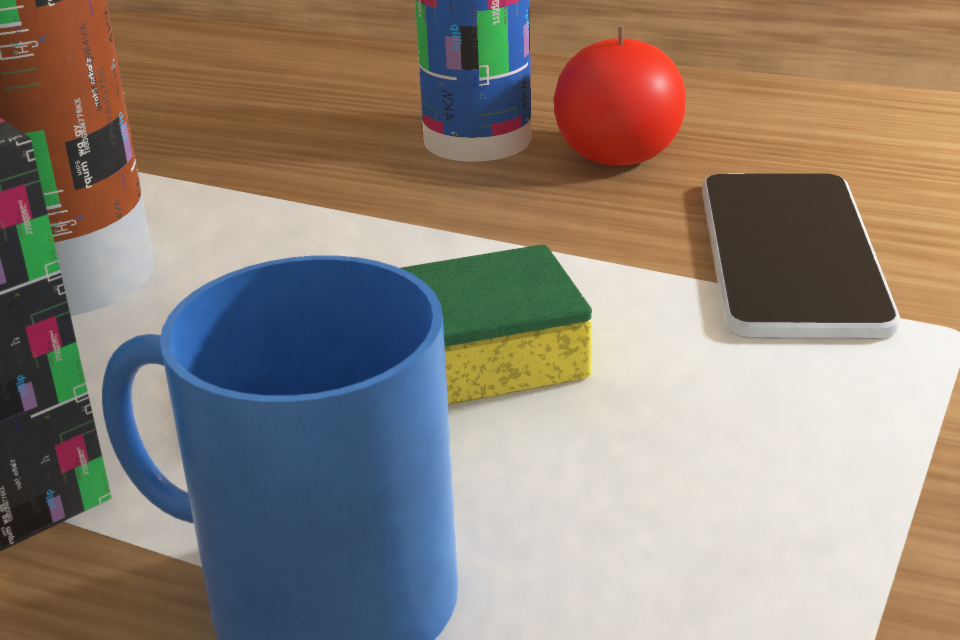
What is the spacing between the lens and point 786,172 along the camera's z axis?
749 mm

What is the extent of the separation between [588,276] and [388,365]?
217 millimetres

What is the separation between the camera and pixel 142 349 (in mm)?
432

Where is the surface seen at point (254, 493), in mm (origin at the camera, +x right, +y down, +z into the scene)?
(-66, 51, 393)

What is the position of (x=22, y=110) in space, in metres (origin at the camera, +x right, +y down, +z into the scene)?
(-0.201, -0.092, 0.584)

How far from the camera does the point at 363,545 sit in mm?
405

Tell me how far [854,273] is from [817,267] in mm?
17

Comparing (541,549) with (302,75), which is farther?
(302,75)

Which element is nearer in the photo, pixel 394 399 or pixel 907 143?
pixel 394 399

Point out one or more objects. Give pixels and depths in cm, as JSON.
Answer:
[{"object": "phone", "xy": [795, 258], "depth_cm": 64.6}]

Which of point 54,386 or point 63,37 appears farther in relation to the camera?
point 63,37

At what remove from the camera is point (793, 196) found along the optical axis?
27.71 inches

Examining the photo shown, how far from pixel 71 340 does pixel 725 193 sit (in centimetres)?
36.9

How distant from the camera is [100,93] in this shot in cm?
60.7

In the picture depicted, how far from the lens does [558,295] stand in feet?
1.866

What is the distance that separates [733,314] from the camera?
0.603 meters

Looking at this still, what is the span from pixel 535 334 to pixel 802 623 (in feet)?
0.553

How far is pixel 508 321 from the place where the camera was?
1.810ft
